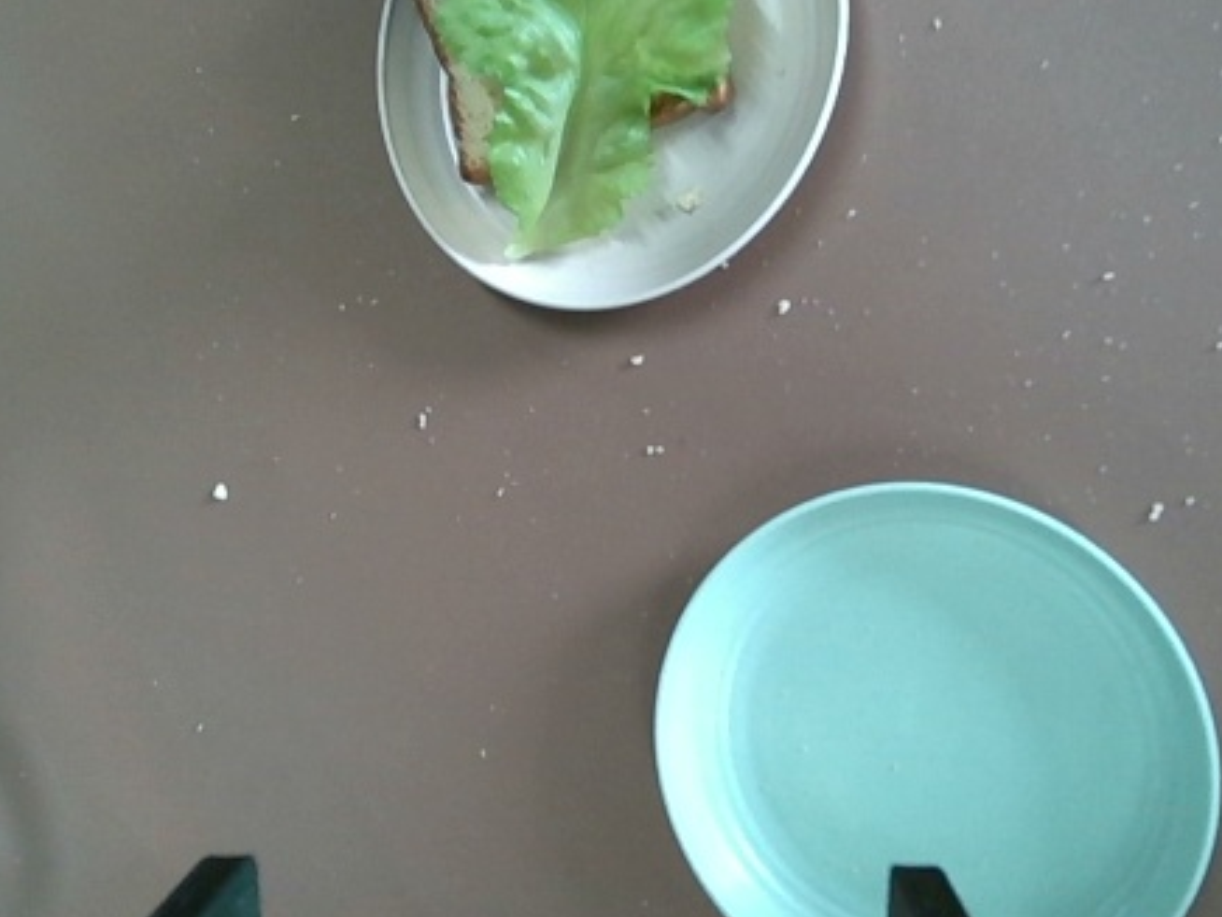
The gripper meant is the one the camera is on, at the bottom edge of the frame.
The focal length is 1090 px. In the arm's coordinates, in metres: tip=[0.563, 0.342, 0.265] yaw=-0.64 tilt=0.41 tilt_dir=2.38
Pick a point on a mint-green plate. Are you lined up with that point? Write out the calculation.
Mint-green plate: pixel (917, 674)
Spot straight below the gripper: (895, 610)
Error right in the picture ≈ 0.008 m
Error up in the picture ≈ -0.024 m
Picture right, in the arm's axes = (cos(yaw), sin(yaw)) = (cos(-0.64), sin(-0.64)) = (0.802, -0.597)
Picture up, in the arm's axes = (-sin(yaw), cos(yaw)) = (0.597, 0.802)
Move = error right * picture right + error up * picture up = 0.008 * (0.802, -0.597) + (-0.024) * (0.597, 0.802) = (-0.008, -0.024) m
Target = tip + move = (0.563, 0.342) + (-0.008, -0.024) = (0.555, 0.318) m
Length of the move = sqrt((-0.008)^2 + (-0.024)^2) = 0.025 m
Lined up (within 0.02 m)? 0.025 >= 0.02, so no
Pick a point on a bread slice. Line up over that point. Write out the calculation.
Bread slice: pixel (469, 99)
Spot straight below the gripper: (895, 610)
Error right in the picture ≈ -0.165 m
Error up in the picture ≈ 0.202 m
Picture right, in the arm's axes = (cos(yaw), sin(yaw)) = (cos(-0.64), sin(-0.64)) = (0.802, -0.597)
Picture up, in the arm's axes = (-sin(yaw), cos(yaw)) = (0.597, 0.802)
Move = error right * picture right + error up * picture up = -0.165 * (0.802, -0.597) + 0.202 * (0.597, 0.802) = (-0.012, 0.261) m
Target = tip + move = (0.563, 0.342) + (-0.012, 0.261) = (0.551, 0.603) m
Length of the move = sqrt((-0.012)^2 + 0.261^2) = 0.261 m
Already lined up (within 0.02 m)? 0.261 >= 0.02, so no
